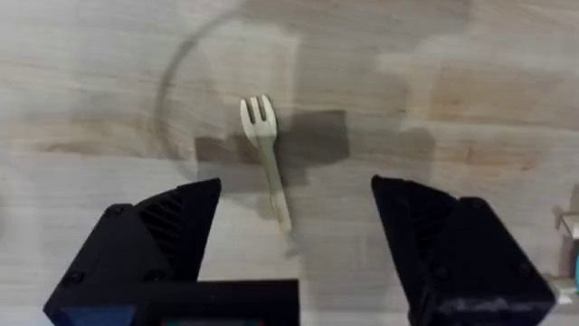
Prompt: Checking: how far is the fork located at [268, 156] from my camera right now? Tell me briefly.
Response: 10.3 inches from the camera.

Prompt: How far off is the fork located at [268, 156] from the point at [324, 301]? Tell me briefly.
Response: Approximately 5.8 inches.

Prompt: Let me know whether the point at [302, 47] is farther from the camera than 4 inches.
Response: yes

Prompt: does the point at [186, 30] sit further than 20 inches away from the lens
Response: no

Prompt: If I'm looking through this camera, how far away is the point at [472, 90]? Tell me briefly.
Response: Depth: 10.4 inches.

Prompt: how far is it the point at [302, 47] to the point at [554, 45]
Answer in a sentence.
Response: It comes to 7.8 inches.

